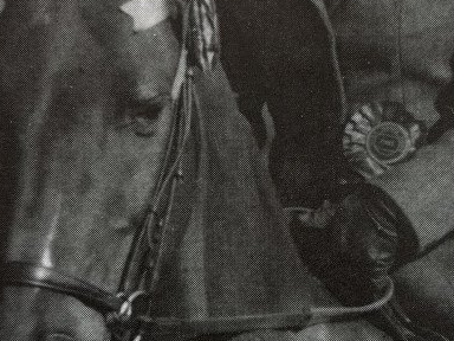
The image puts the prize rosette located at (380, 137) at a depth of 1.68 m.
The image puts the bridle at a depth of 1.49 m.
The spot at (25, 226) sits 1.42 m from the camera.
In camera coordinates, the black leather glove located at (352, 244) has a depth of 1.56 m.
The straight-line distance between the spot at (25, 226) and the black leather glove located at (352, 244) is 0.42 m.
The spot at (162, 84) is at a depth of 1.50 m.
